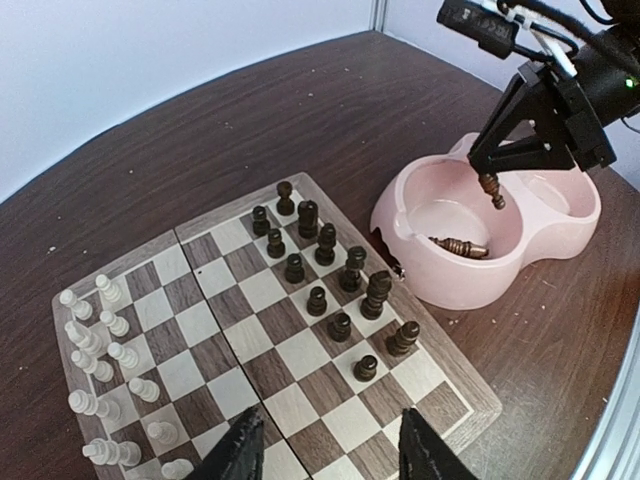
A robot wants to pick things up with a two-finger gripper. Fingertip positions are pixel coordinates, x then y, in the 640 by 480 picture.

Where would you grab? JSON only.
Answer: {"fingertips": [[95, 433], [106, 384]]}

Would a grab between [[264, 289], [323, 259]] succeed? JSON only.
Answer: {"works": false, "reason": "blocked"}

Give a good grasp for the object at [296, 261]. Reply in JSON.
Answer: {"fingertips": [[281, 286], [307, 260]]}

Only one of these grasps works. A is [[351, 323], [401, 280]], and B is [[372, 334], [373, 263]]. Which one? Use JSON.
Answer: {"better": "A", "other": "blocked"}

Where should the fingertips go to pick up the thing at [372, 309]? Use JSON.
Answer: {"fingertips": [[331, 296], [416, 300]]}

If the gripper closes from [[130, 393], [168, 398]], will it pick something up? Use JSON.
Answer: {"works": true}

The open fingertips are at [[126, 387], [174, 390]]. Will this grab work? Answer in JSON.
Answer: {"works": true}

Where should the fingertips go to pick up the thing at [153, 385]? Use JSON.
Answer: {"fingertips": [[134, 413], [164, 369]]}

